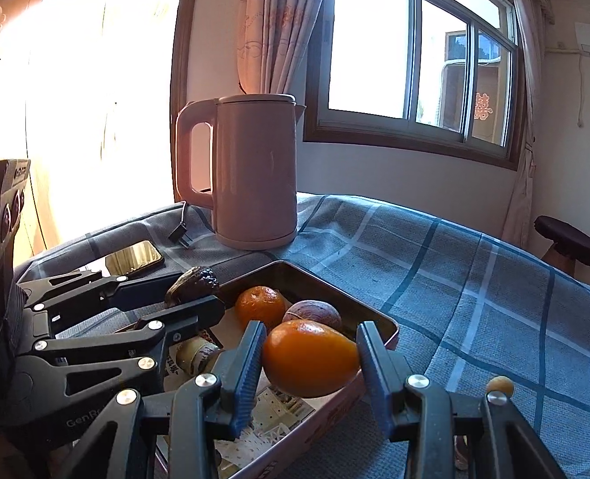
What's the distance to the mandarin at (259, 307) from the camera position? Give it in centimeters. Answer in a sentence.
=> The distance between the lens and the mandarin at (259, 307) is 24.0 cm.
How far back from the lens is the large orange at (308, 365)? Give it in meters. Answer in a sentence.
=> The large orange at (308, 365) sits 0.095 m from the camera.
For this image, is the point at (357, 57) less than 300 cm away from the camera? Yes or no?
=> Yes
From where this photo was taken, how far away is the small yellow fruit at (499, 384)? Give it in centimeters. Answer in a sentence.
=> The distance between the lens and the small yellow fruit at (499, 384) is 16.2 cm.
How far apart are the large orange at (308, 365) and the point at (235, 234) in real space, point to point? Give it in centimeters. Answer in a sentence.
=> The point at (235, 234) lies at a distance from the large orange at (308, 365) of about 33.2 cm.
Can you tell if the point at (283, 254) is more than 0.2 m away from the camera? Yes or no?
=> Yes
